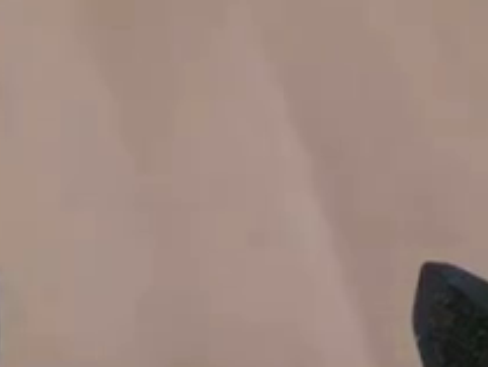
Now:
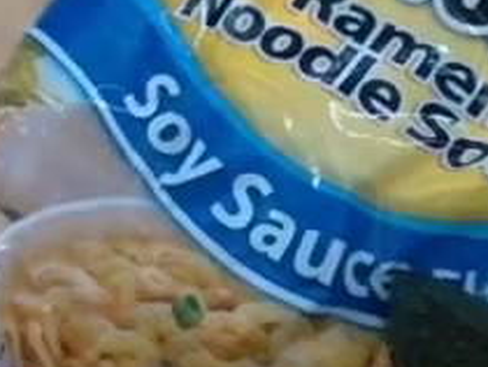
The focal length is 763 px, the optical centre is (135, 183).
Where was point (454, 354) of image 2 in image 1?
on the gripper
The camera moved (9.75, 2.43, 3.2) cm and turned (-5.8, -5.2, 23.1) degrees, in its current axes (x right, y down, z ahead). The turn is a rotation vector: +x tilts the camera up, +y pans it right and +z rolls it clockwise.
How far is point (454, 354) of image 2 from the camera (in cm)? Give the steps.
In image 1: it moves with the camera, so can't triangulate
Depth by eye ≈ 9.4 cm
